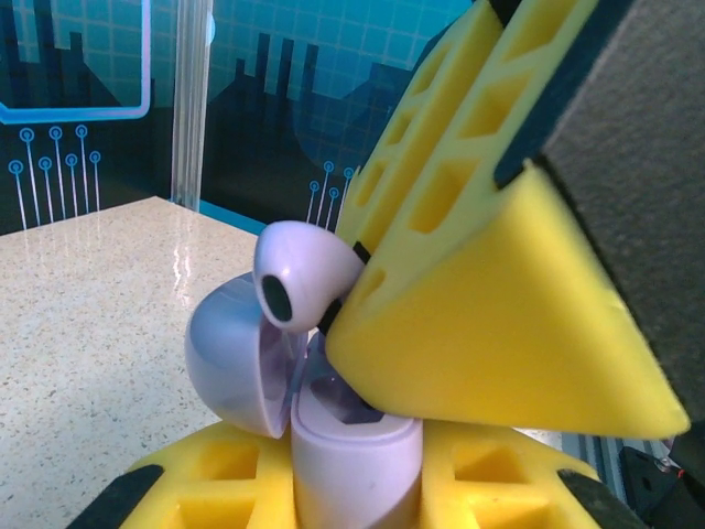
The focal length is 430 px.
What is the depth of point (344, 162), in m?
0.69
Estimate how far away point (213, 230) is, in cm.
69.0
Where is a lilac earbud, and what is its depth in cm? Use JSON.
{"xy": [292, 266], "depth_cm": 5.8}
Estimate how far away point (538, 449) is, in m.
0.07
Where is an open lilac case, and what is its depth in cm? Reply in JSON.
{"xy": [355, 452], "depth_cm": 6.0}
